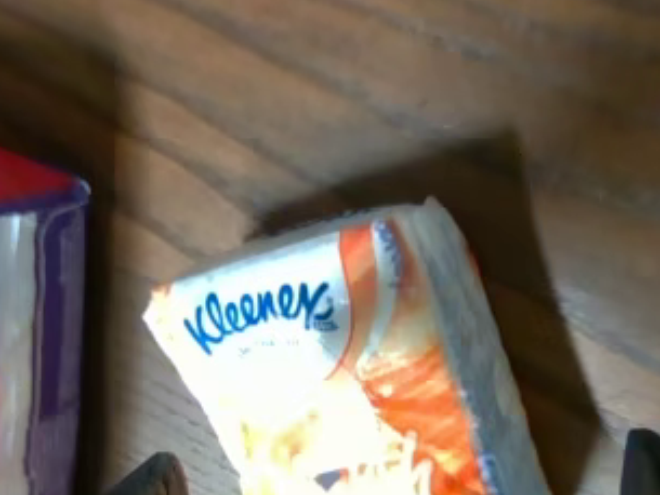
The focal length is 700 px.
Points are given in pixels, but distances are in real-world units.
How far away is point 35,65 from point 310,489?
114 millimetres

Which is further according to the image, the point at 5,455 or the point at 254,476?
the point at 5,455

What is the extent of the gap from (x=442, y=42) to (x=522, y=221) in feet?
0.115

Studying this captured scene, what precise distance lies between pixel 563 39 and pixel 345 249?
0.168 feet

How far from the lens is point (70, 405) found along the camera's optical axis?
0.175m

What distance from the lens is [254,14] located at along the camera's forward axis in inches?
5.45

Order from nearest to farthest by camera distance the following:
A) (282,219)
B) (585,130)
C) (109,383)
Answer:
1. (585,130)
2. (282,219)
3. (109,383)

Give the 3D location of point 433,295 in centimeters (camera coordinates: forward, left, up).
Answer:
(10.7, -1.6, -0.7)

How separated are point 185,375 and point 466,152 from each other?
64 millimetres

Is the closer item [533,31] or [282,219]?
[533,31]

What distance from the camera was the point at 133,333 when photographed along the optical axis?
0.173m

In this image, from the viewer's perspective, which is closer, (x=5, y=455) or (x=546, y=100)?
(x=546, y=100)

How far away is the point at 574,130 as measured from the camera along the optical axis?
0.117m

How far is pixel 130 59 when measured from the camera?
0.154 metres

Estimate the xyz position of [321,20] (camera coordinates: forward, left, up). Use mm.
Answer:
(133, 1, 43)

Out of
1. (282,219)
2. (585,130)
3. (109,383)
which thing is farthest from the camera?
(109,383)

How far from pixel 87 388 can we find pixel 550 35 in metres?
0.141

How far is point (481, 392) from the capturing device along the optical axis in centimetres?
11.2

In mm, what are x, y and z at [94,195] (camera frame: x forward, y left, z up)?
(167, 54, 12)

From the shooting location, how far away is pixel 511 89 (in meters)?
0.120

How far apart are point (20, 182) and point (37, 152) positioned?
0.022 metres

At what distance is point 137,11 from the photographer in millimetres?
150

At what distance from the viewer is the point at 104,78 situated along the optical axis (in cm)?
15.8
